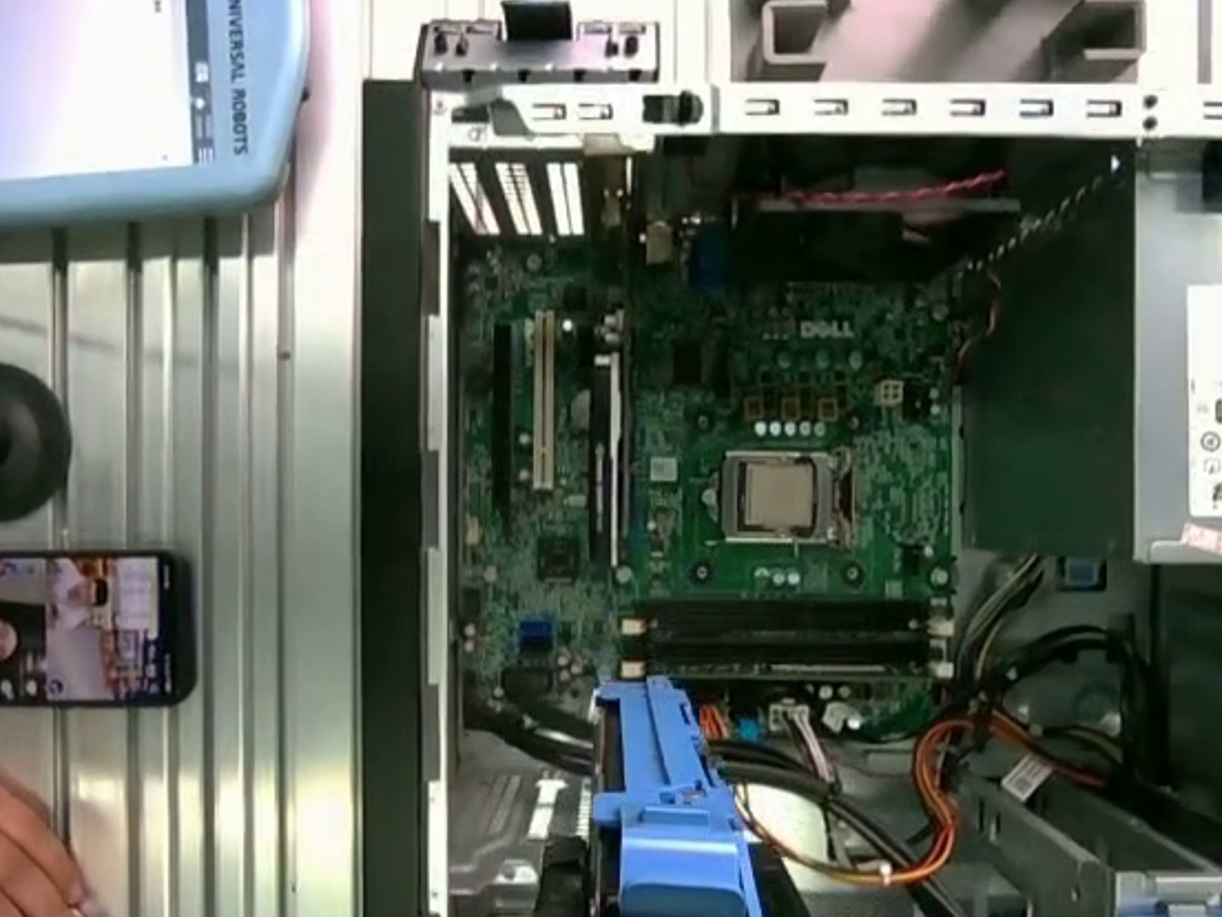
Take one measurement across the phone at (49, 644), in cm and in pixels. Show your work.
Actual span ≈ 7.8 cm
Endpoints: (46, 551), (51, 704)
Span in the image = √((51 − 46)² + (704 − 551)²) = 153 px
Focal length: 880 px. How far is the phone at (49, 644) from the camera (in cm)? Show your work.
Distance = focal length × actual span ÷ span in the image = 880 × 7.8 ÷ 153 = 44.9 cm
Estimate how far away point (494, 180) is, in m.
0.353
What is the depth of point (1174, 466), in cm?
29.3
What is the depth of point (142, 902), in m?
0.458
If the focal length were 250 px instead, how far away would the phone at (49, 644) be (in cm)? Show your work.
Distance = focal length × actual span ÷ span in the image = 250 × 7.8 ÷ 153 = 12.7 cm
